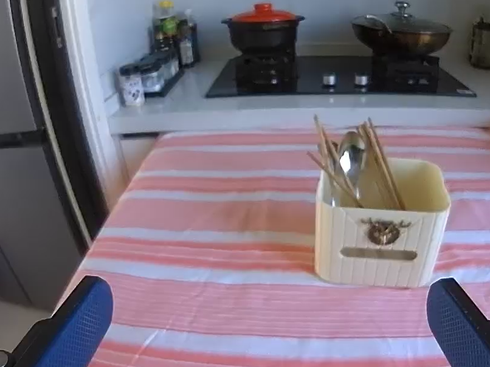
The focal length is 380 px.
Prompt: the red-lidded pot, width
Report lengths in metres.
Response: 0.201

Prompt: the red-lidded pot vs the cream utensil holder, which is further away
Response: red-lidded pot

